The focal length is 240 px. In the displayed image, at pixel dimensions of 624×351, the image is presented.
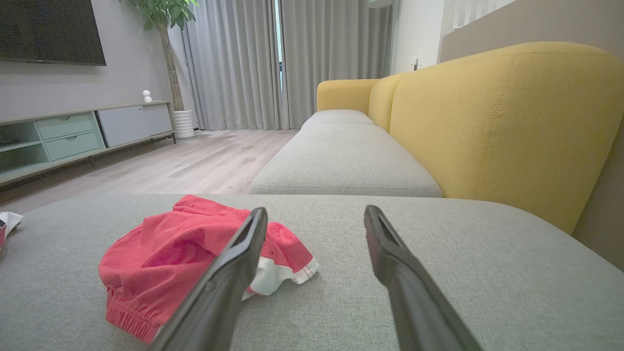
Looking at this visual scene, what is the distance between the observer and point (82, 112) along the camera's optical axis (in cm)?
180.4

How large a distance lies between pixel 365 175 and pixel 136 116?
2562 millimetres

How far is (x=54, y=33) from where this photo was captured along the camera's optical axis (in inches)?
69.38

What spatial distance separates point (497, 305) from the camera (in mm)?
232

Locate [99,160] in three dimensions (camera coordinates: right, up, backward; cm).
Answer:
(-209.5, 34.4, -230.1)

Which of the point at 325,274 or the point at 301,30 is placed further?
the point at 301,30

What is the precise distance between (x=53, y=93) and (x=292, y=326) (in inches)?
112.92

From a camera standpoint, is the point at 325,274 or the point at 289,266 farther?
the point at 325,274

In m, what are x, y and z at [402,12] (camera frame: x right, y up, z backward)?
(0.965, 1.942, -2.502)

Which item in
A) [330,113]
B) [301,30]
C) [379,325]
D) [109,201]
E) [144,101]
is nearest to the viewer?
[379,325]

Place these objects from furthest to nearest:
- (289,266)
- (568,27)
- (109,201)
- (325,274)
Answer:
(568,27), (109,201), (325,274), (289,266)

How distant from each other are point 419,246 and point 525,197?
43.1cm

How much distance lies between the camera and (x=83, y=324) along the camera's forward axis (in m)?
0.222

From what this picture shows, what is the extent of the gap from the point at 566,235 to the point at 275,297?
470mm

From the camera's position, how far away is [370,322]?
22.0 centimetres

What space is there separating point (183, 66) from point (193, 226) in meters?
4.219

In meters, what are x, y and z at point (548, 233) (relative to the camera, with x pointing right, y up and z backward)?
(0.371, -0.061, -0.364)

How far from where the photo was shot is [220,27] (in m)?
3.278

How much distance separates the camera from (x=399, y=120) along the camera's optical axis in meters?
1.301

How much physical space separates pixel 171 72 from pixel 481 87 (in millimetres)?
3417

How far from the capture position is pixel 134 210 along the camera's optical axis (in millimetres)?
441

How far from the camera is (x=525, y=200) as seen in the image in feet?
1.811

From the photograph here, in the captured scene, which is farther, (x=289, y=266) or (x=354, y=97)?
(x=354, y=97)
